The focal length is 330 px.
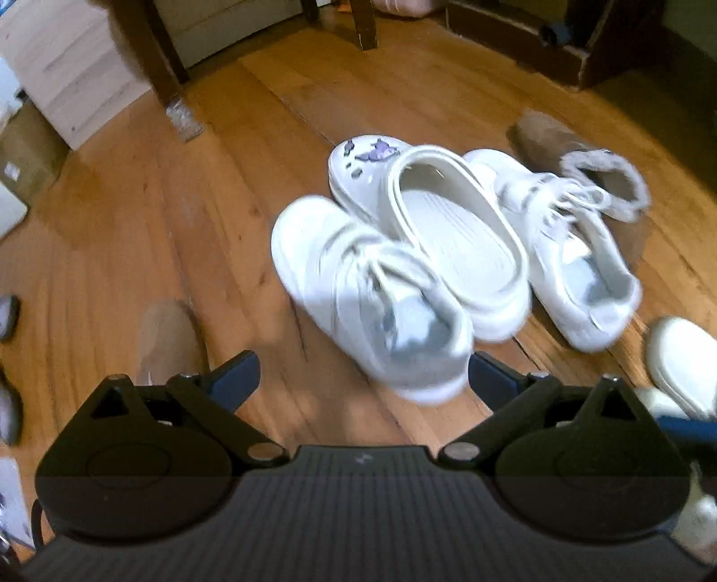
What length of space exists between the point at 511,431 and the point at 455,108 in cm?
49.7

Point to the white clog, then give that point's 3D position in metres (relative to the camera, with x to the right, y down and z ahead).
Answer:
[448,233], at (0.075, -0.042, 0.288)

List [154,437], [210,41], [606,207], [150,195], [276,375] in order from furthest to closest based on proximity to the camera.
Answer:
[210,41], [150,195], [276,375], [606,207], [154,437]

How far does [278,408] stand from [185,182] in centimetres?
39.8

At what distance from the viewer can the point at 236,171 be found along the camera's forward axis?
462 mm

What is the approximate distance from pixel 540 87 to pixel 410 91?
0.776 ft

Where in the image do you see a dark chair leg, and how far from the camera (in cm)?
(162,70), 36.8 cm

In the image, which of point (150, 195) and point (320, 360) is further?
point (150, 195)

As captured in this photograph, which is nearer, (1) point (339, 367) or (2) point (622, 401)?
(2) point (622, 401)

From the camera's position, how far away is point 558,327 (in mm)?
268

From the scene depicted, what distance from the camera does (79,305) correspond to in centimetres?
41.9

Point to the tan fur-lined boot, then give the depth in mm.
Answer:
(549, 143), 338 mm

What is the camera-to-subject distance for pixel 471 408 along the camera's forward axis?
27.5 centimetres

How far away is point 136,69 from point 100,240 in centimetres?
51.6

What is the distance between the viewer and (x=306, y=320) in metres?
0.34

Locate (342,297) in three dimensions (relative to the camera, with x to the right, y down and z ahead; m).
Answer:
(-0.017, 0.013, 0.259)

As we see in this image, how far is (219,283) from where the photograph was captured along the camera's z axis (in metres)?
0.38

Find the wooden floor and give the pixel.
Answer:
[179,233]

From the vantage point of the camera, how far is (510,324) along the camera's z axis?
0.858 ft

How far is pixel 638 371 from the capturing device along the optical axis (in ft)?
0.82

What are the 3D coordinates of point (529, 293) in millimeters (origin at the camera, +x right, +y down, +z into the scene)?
(143, 11, 265)
